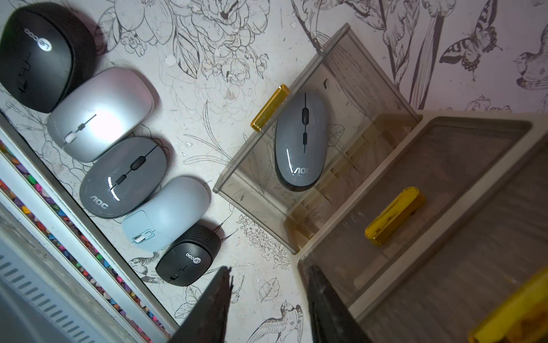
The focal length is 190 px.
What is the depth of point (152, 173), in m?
0.221
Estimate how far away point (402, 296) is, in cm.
11.7
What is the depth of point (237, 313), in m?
0.327
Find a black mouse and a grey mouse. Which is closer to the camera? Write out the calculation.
Black mouse: at (187, 260), depth ≈ 25.1 cm
Grey mouse: at (126, 173), depth ≈ 21.0 cm
Depths: 21.0 < 25.1
Closer to the camera: grey mouse
